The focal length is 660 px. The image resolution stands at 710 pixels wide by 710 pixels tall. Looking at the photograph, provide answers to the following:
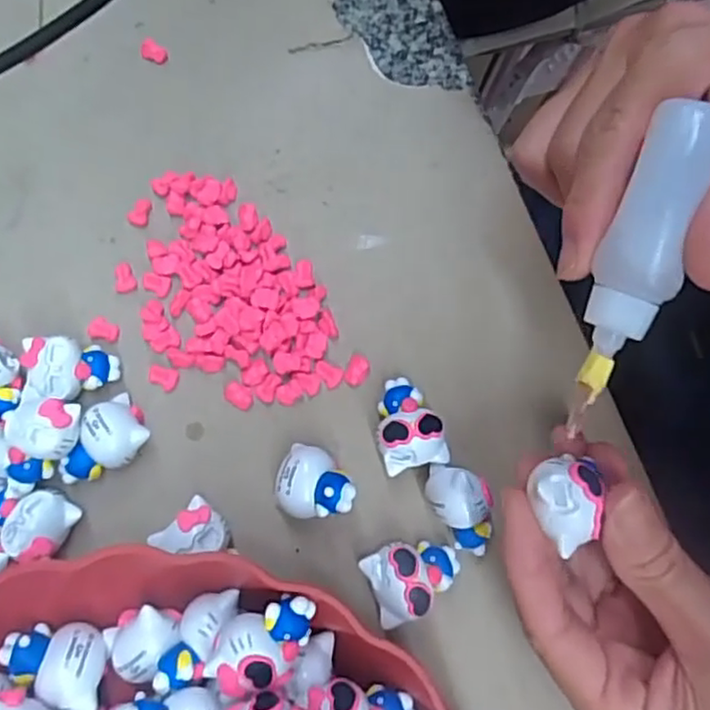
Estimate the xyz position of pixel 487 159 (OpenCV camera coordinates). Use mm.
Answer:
(60, -89, 290)

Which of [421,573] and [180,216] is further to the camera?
[180,216]

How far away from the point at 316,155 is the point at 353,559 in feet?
0.560

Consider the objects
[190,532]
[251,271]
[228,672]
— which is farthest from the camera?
[251,271]

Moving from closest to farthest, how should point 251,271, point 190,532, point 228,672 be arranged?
1. point 228,672
2. point 190,532
3. point 251,271

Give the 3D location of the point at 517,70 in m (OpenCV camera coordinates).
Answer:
(0.160, -0.283, 0.630)

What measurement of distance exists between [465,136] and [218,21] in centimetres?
12.9

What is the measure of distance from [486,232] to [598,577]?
14.0cm

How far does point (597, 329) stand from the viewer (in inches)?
7.28

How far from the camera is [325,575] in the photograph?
26.1 centimetres

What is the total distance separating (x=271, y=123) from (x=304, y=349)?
105 mm

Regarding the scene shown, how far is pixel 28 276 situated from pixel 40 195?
36mm

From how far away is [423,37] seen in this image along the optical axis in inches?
11.83

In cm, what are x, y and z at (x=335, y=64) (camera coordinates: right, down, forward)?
(-0.9, -13.4, 28.9)

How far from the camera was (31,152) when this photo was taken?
273mm

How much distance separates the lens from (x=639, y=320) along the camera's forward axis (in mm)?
180

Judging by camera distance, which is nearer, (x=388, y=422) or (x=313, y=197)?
(x=388, y=422)

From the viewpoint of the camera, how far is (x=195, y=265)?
0.273 m

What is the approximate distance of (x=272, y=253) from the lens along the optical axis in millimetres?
274

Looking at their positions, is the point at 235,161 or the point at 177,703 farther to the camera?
the point at 235,161

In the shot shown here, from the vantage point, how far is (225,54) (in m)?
0.293

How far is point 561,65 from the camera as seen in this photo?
0.710 m

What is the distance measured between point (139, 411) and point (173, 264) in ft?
0.203
